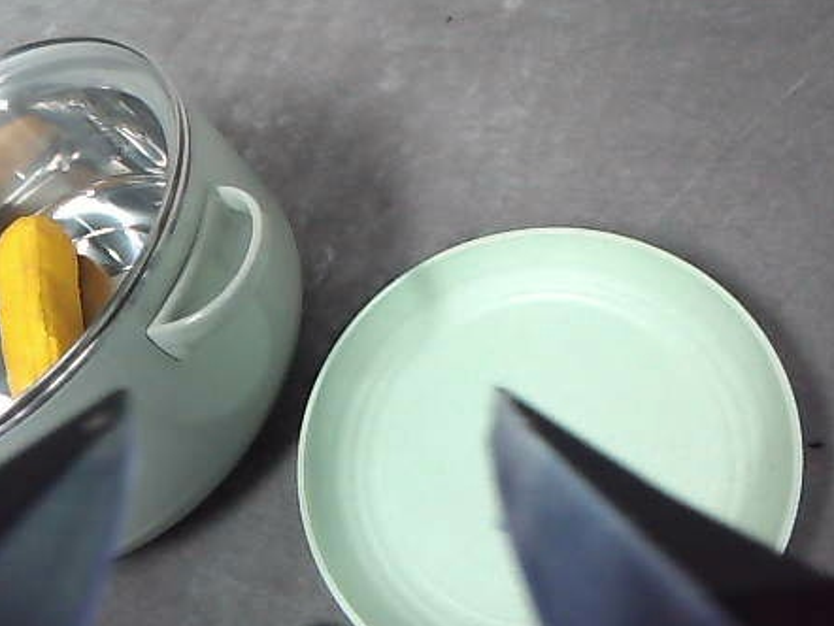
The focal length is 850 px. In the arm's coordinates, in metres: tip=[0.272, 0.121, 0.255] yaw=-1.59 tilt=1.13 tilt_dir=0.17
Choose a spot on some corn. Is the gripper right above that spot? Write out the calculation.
Corn: pixel (36, 300)
Where the gripper would land: below the image
Gap right in the image ≈ -0.206 m
Gap up in the image ≈ 0.187 m
Image right, in the arm's axes = (cos(yaw), sin(yaw)) = (cos(-1.59), sin(-1.59)) = (-0.019, -1.000)
Image up, in the arm's axes = (-sin(yaw), cos(yaw)) = (1.000, -0.019)
Move = gap right × image right + gap up × image up = -0.206 × (-0.019, -1.000) + 0.187 × (1.000, -0.019) = (0.191, 0.202) m
Goal = tip + move = (0.272, 0.121) + (0.191, 0.202) = (0.463, 0.323) m
Distance to move = √(0.191² + 0.202²) = 0.278 m
Lined up (within 0.02 m)? 0.278 ≥ 0.02, so no
